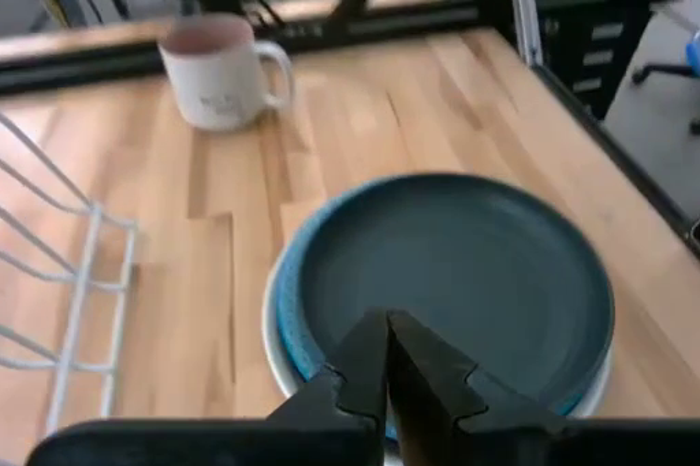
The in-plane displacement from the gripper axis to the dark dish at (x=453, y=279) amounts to 6 centimeters right and 7 centimeters down.
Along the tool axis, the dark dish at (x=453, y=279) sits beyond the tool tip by 19 centimeters.
